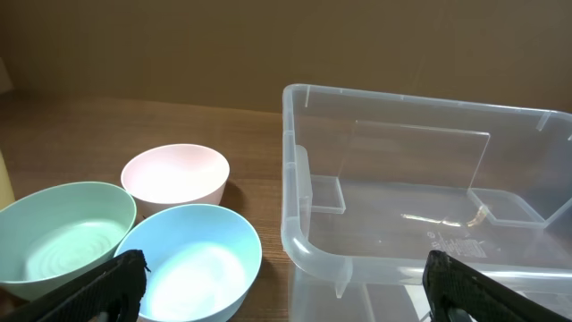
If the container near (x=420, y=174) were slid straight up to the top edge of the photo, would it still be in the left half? No
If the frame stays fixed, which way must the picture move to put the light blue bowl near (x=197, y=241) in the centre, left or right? Right
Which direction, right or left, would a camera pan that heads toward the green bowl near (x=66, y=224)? Left
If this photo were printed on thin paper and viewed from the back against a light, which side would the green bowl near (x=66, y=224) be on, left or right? Right
